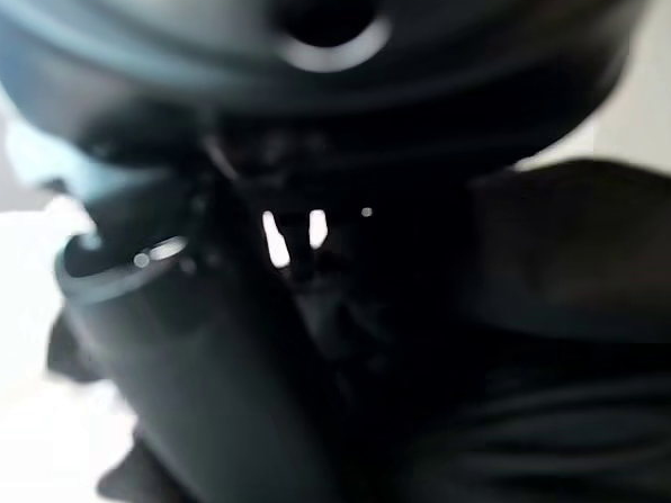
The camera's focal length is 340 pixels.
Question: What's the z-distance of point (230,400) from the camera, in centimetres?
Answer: I'd estimate 6.3 centimetres.

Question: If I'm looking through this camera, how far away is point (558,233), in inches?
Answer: The camera is 3.7 inches from point (558,233).

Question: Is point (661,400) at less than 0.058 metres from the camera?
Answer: No

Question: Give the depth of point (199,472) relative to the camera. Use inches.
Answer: About 2.7 inches.

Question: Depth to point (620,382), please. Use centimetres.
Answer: It's roughly 7.7 centimetres from the lens.

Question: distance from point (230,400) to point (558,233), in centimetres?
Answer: The distance is about 9.3 centimetres.

